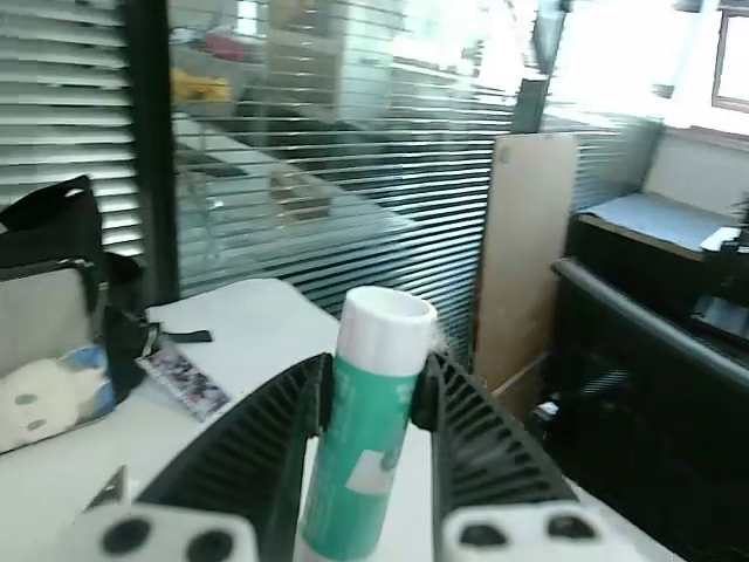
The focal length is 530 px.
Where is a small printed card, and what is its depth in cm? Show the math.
Position in the image: (162, 362)
Endpoints: (170, 392), (195, 365)
Size in pixels = sqrt((195 - 170)**2 + (392 - 365)**2) = 37 px
Real size ~ 4.2 cm
Depth = focal length * real size / size in pixels = 530 * 4.2 / 37 = 60.2 cm
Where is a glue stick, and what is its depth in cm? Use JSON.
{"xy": [346, 482], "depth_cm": 13.3}
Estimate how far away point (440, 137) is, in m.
1.101
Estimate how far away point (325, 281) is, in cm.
104.0
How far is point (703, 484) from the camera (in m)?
0.655
